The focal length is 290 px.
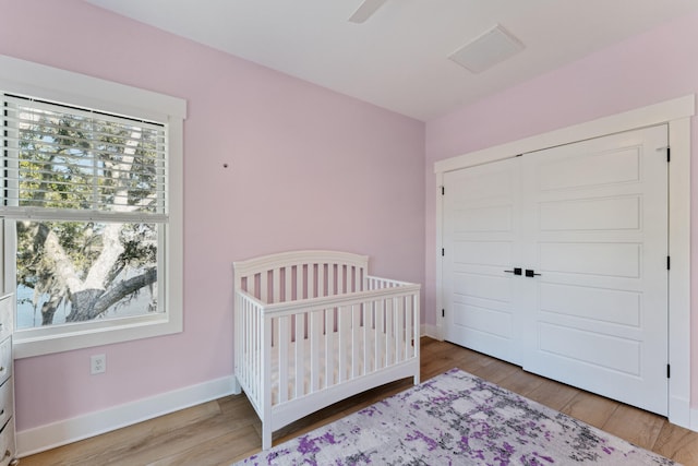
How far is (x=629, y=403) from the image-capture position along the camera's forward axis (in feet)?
6.73

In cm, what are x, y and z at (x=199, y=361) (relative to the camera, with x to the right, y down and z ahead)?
(-108, 93, 208)

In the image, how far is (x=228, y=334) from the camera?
220cm

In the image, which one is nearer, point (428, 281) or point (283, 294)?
point (283, 294)

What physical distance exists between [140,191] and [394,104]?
244 centimetres

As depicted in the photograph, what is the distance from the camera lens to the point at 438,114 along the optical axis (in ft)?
10.8

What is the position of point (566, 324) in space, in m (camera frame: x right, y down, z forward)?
(1.78, 0.75, 2.37)

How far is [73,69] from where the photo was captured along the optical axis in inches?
67.3

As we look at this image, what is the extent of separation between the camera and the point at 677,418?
1.85 m

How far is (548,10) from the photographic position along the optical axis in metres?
1.80

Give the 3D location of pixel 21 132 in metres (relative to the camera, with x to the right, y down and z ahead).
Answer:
(-1.85, -0.57, 1.64)

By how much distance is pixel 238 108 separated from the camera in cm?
225

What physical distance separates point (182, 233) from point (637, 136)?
326 cm

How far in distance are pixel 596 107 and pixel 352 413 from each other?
9.49ft

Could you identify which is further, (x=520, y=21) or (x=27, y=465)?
(x=520, y=21)

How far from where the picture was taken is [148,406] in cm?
190

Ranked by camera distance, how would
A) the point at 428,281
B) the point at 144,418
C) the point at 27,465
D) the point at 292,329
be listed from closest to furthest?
the point at 27,465 < the point at 144,418 < the point at 292,329 < the point at 428,281

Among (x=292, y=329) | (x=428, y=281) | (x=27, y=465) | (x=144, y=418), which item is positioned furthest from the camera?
(x=428, y=281)

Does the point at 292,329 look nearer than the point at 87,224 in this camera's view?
No

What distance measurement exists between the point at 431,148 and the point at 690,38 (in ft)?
6.67

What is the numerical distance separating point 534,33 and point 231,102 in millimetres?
2228

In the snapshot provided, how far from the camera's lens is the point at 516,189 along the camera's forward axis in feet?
8.84

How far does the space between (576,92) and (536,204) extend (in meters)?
0.92
